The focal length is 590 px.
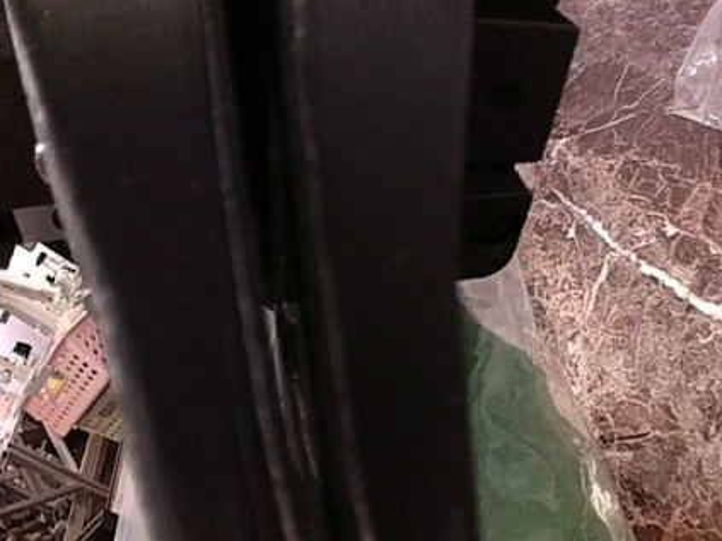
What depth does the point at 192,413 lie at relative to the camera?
0.088 ft

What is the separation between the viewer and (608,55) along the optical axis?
40.3 centimetres

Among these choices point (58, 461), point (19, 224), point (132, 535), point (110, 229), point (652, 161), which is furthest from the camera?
point (58, 461)

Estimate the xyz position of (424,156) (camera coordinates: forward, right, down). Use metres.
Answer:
(0.036, 0.004, -0.007)

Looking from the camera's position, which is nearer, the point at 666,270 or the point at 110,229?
the point at 110,229

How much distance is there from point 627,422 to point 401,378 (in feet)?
0.828

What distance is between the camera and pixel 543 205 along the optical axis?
1.234ft

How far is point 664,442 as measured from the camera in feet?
0.727

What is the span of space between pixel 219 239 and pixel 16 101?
56 millimetres

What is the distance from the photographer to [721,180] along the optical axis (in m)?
0.265

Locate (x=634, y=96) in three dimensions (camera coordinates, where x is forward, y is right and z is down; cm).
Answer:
(35.6, 18.5, -11.9)

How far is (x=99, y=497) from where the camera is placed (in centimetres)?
318.1

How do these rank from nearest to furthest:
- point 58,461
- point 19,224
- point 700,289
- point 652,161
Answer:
point 19,224 < point 700,289 < point 652,161 < point 58,461

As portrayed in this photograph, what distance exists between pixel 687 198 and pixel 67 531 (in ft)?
12.011

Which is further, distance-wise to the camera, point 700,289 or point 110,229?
point 700,289

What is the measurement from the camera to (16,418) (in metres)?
3.269

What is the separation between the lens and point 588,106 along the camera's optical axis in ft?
1.287

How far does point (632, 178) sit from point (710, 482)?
18.9 cm

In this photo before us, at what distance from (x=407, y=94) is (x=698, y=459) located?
0.760 ft

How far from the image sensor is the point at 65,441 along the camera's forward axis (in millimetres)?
3378

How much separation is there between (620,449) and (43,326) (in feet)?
4.230

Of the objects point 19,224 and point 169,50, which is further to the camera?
point 19,224

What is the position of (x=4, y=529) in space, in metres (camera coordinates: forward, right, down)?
(2.710, -2.062, 1.482)
